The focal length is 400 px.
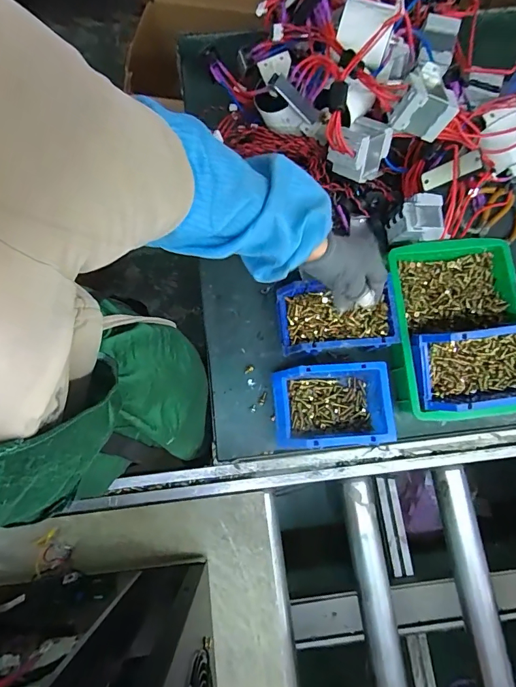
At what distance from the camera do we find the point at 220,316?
0.626 metres

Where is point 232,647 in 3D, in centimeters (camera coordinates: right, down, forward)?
(-3.7, 41.5, 53.5)

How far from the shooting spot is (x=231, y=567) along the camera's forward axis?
0.557 meters

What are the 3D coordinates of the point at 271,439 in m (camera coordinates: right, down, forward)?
(0.018, 0.143, 0.578)

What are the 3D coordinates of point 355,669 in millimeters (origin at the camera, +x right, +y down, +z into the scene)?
(281, 955, 1155)

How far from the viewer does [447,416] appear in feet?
1.713

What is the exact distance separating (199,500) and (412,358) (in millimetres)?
366

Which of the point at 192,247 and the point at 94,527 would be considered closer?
the point at 192,247

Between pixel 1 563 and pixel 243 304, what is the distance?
51.4cm

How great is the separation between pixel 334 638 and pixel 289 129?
35.78 inches

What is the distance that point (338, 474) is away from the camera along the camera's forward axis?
0.593m

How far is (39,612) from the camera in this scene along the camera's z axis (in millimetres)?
502

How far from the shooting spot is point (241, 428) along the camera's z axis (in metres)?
0.584

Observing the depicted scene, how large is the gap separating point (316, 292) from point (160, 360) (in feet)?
0.812

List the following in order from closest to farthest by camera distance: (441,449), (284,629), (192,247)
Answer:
1. (192,247)
2. (284,629)
3. (441,449)

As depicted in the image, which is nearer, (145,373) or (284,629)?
(145,373)

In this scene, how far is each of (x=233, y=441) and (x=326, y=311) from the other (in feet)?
0.765

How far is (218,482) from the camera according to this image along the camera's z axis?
23.15 inches

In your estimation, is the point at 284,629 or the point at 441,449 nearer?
the point at 284,629

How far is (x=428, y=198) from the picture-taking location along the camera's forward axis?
2.000ft

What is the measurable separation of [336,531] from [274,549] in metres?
0.669

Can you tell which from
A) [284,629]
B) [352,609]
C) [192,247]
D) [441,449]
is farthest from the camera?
[352,609]

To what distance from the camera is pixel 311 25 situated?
0.602 meters
